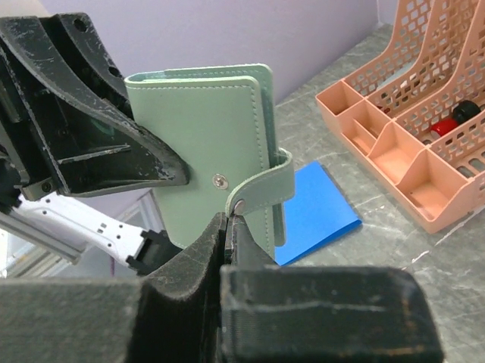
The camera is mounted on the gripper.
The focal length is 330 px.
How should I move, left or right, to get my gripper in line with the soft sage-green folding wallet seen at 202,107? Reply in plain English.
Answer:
I'd say left.
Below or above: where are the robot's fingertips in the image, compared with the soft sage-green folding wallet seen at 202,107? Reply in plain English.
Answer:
The robot's fingertips appear below the soft sage-green folding wallet seen at 202,107 in the image.
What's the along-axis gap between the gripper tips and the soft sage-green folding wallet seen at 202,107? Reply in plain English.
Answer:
Close to 0.042 m.
